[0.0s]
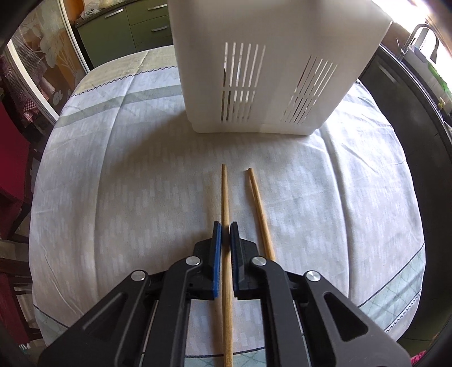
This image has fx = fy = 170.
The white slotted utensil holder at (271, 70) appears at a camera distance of 0.092 metres.
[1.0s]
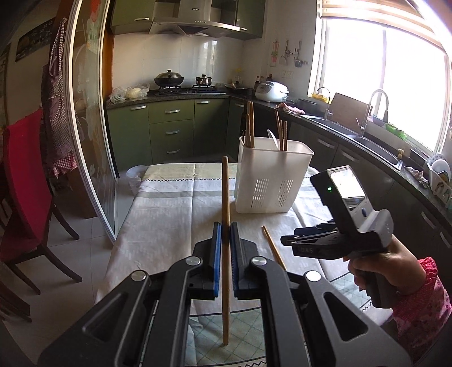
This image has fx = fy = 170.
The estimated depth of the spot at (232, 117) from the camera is 1.757 metres.
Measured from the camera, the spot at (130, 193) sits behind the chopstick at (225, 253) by 1.319 metres.
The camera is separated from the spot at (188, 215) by 0.360 metres.
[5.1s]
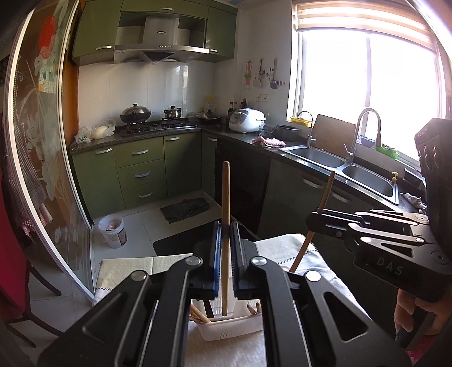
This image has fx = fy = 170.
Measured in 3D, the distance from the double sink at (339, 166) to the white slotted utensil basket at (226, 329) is 1.051 metres.
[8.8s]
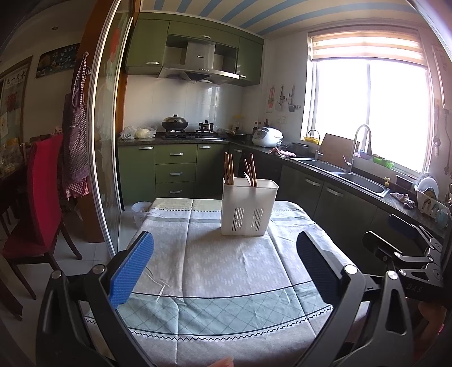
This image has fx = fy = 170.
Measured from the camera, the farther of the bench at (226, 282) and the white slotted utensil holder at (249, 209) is the white slotted utensil holder.
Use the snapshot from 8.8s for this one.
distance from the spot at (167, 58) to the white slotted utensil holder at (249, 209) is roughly 2.280 metres
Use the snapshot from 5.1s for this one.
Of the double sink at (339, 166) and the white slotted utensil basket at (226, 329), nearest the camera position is the white slotted utensil basket.
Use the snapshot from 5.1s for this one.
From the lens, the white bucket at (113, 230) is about 1.100 metres away.
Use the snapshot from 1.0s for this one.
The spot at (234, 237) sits 0.102 metres from the camera.
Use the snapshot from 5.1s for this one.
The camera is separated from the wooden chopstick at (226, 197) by 0.135 metres.
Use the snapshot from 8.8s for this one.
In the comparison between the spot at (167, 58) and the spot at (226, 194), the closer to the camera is the spot at (226, 194).
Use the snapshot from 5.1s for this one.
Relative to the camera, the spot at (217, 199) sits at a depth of 1.729 metres.
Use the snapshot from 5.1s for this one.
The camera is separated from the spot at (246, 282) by 0.066 metres.
